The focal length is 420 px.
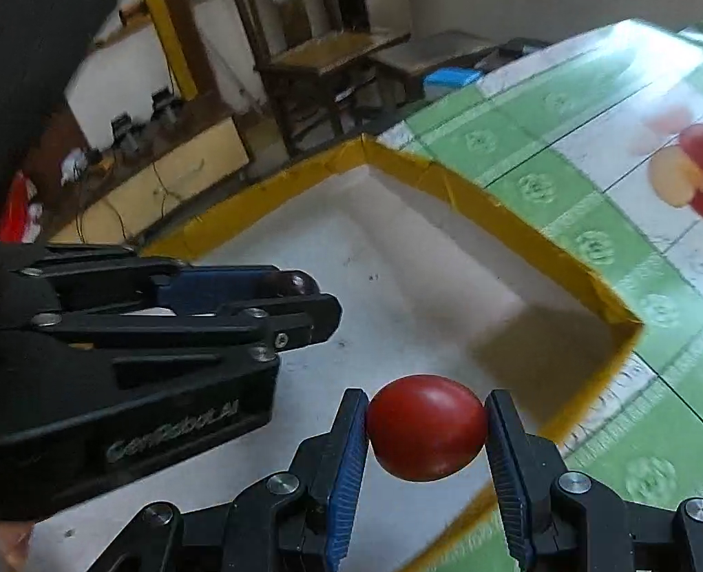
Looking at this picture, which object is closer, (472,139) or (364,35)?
(472,139)

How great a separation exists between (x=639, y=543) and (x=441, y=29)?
201.5 cm

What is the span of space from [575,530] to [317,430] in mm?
127

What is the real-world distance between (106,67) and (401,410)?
200.2 centimetres

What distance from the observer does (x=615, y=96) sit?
23.0cm

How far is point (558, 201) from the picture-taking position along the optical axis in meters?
0.215

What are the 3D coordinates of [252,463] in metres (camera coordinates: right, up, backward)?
(-0.045, -0.076, -0.170)

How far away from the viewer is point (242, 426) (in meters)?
0.093

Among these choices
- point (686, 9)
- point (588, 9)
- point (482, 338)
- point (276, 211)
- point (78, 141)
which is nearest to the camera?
point (482, 338)

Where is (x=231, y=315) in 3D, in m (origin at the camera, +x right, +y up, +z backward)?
(-0.035, -0.009, -0.121)

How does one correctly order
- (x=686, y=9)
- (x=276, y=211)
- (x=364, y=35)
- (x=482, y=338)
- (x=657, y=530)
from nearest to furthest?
(x=657, y=530) → (x=482, y=338) → (x=276, y=211) → (x=686, y=9) → (x=364, y=35)

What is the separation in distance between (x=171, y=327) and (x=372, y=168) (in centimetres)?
18.1

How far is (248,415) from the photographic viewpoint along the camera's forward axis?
0.309ft

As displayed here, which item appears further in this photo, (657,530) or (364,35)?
(364,35)

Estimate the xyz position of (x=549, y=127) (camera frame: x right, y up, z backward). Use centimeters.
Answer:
(12.4, 10.3, -23.8)

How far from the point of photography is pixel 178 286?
14.9 centimetres

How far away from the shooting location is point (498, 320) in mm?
183

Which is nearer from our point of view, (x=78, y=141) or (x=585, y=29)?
(x=585, y=29)

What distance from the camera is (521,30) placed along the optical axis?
4.258 ft

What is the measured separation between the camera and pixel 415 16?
5.598ft

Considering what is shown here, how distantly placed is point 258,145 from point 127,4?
0.938 metres

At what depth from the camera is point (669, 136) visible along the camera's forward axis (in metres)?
0.203

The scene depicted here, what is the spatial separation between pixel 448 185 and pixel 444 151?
74 millimetres
